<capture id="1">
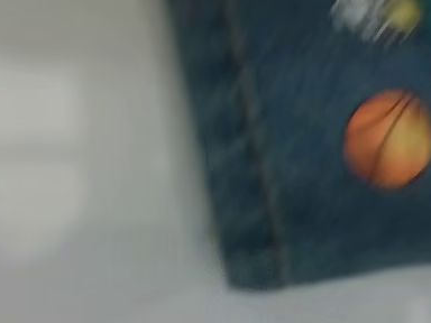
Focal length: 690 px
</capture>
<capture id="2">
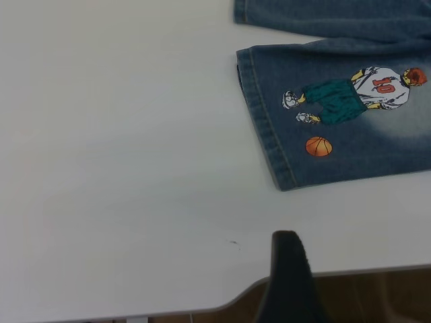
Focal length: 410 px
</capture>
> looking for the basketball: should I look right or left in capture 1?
right
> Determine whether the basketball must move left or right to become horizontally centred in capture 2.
left
